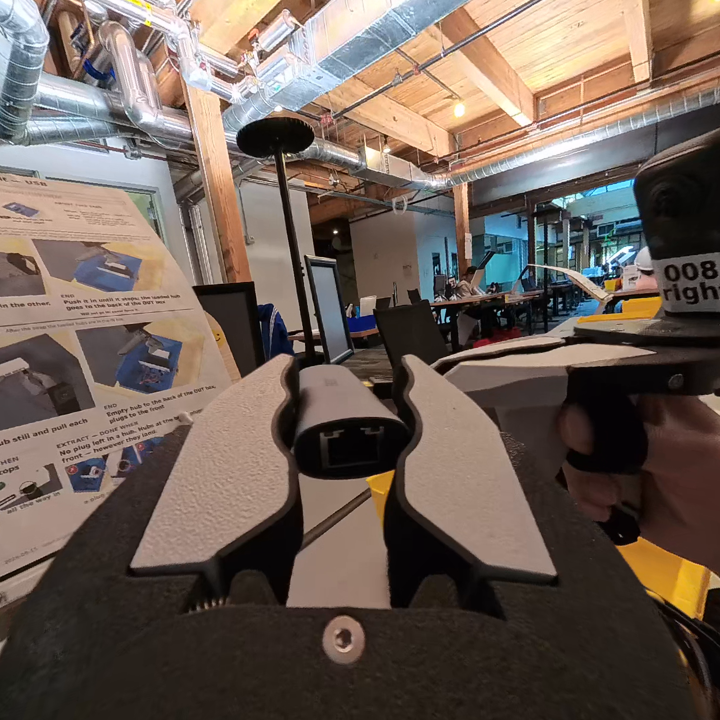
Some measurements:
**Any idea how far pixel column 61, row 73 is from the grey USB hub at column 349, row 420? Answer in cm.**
About 467.7 centimeters

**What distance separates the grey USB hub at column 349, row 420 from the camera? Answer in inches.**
About 3.7 inches

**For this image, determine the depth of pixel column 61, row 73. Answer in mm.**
About 3186 millimeters

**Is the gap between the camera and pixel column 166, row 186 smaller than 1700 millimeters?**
No

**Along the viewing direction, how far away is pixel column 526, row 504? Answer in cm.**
About 7.3 centimeters

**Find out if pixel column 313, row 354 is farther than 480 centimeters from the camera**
No

